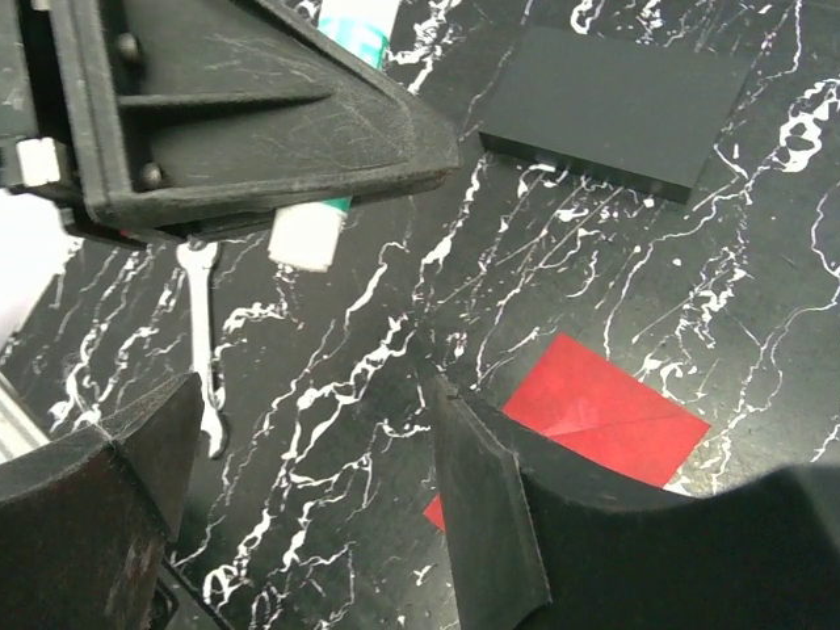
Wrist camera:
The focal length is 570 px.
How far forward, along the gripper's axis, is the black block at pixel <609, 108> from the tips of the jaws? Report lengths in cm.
29.7 centimetres.
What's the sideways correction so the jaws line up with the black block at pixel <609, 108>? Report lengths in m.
Right: 0.206 metres.
